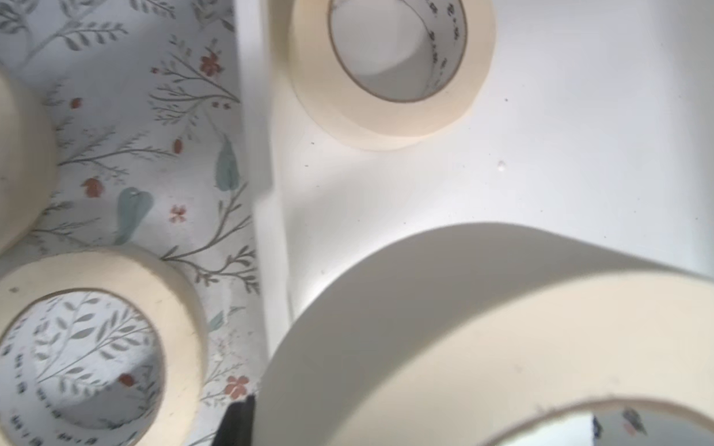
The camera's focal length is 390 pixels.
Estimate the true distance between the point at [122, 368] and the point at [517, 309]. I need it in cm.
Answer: approximately 22.5 cm
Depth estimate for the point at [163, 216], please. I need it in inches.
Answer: approximately 8.4 in
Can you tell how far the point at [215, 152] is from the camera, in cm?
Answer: approximately 22.2 cm
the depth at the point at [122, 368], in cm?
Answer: approximately 21.0 cm
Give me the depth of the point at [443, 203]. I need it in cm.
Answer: approximately 25.7 cm
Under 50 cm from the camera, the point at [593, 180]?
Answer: yes
